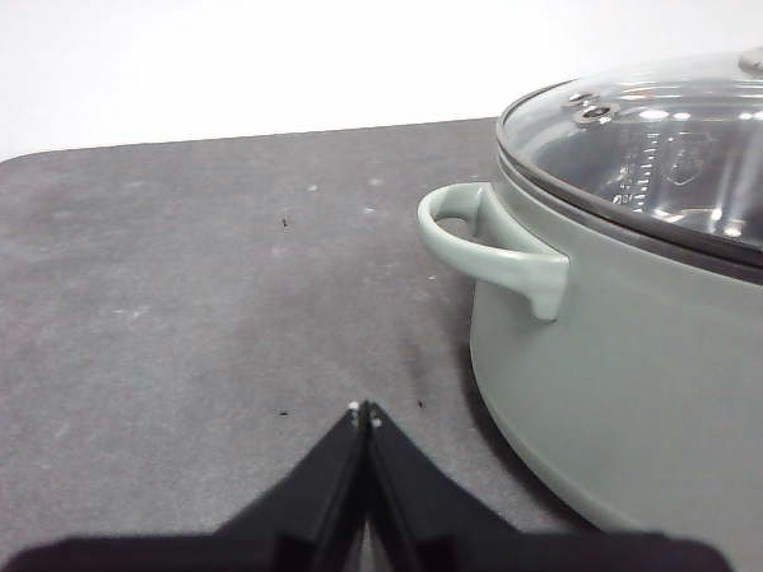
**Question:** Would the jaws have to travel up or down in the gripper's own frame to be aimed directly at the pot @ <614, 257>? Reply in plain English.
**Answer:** To aim directly at the pot @ <614, 257>, the end effector must shift, in its own frame, up.

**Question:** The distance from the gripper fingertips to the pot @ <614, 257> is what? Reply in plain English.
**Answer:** Right now, the pot @ <614, 257> is 4 inches from the gripper tips.

